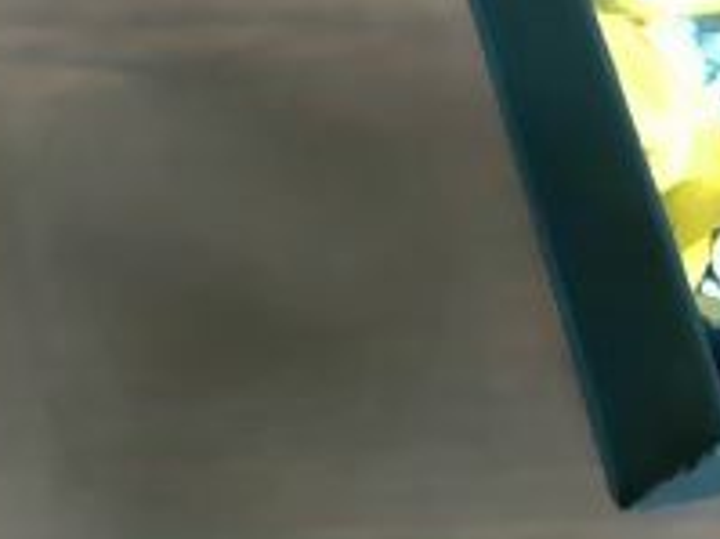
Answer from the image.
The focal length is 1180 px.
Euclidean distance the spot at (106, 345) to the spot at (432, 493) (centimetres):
11
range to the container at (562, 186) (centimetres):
35
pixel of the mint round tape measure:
can't see any mint round tape measure
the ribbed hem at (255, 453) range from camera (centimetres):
not in this picture
